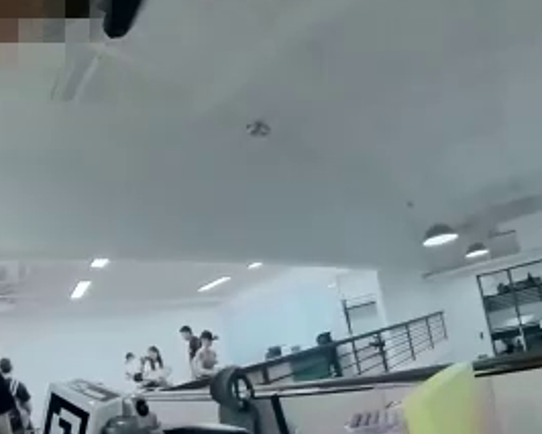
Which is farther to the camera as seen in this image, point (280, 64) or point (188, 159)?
point (188, 159)

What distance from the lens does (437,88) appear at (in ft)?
10.009

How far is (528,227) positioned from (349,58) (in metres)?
5.281

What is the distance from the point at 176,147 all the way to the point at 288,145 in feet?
4.122

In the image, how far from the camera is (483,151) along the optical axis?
393.7 cm

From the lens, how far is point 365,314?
558.7 centimetres

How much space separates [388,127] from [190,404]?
3484mm

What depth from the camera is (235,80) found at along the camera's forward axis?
9.952ft

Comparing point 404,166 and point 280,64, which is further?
point 404,166

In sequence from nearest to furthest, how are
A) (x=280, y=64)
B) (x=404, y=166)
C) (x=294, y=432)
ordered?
1. (x=294, y=432)
2. (x=280, y=64)
3. (x=404, y=166)

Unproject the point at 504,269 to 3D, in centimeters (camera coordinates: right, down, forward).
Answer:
(527.2, 102.3, 562.9)

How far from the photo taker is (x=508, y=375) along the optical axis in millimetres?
560

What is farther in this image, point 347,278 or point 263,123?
point 347,278

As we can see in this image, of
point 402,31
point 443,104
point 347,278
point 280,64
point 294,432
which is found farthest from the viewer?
point 347,278

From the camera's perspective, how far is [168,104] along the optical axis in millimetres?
3229

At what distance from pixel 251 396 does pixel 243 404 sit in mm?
121

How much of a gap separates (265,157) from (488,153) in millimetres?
3227

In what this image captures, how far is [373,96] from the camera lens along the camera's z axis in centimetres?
323.8

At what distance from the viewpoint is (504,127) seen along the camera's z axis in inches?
134.18

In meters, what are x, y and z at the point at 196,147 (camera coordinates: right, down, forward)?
(-0.811, -0.743, 3.637)

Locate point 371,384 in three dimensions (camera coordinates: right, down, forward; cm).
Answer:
(30.3, 55.6, 89.4)

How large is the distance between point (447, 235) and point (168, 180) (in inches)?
139.06

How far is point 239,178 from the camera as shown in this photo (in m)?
3.893
